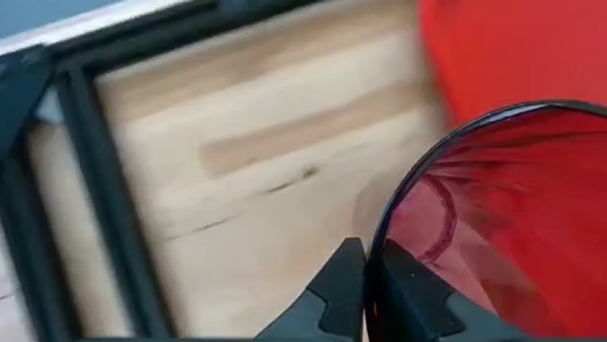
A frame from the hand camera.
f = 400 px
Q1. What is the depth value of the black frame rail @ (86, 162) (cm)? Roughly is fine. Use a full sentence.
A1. The black frame rail @ (86, 162) is at a depth of 26 centimeters.

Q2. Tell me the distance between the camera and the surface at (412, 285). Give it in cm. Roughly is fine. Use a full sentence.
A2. In this image, the depth of the surface at (412, 285) is roughly 7 centimeters.

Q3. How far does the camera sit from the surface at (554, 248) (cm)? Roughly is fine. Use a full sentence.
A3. The z-distance from the camera to the surface at (554, 248) is 13 centimeters.

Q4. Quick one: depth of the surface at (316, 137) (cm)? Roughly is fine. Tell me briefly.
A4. The surface at (316, 137) sits 28 centimeters from the camera.

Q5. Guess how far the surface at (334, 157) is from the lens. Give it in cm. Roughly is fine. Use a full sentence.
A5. Measured from the camera, the surface at (334, 157) is 28 centimeters away.

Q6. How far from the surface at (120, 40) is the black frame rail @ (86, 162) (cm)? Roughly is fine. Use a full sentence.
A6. The surface at (120, 40) lies at a distance from the black frame rail @ (86, 162) of about 8 centimeters.

